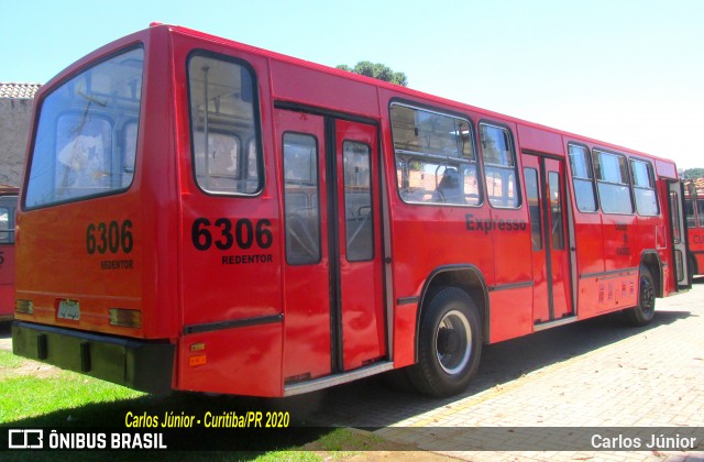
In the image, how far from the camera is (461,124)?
22.2 ft

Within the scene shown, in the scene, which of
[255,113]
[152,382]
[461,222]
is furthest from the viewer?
[461,222]

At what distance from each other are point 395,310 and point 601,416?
210 cm

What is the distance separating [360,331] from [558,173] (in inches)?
187

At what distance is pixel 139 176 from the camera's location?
13.2 ft

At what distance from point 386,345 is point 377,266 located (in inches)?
29.0

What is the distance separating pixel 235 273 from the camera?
165 inches

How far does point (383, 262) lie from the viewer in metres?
5.51

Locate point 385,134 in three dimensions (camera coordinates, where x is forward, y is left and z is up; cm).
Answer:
(567, -32, 92)

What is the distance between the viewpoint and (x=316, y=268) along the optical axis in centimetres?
489

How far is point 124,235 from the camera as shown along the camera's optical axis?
4086 mm

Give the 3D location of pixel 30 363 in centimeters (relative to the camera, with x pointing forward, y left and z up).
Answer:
(791, 431, -177)

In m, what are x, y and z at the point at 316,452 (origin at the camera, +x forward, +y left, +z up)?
(4.49, 0.27, -1.68)

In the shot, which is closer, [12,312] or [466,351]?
[466,351]

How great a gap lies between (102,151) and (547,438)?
423 cm

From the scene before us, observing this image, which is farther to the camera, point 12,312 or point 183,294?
point 12,312

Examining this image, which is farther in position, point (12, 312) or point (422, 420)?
point (12, 312)

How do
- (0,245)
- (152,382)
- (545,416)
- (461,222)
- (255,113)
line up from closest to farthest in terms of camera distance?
(152,382), (255,113), (545,416), (461,222), (0,245)

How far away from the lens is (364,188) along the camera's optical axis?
548 cm

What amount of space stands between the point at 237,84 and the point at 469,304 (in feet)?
11.5

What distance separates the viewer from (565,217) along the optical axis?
335 inches

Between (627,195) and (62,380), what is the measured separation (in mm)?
9194

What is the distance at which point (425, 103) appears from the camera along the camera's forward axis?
20.7 feet
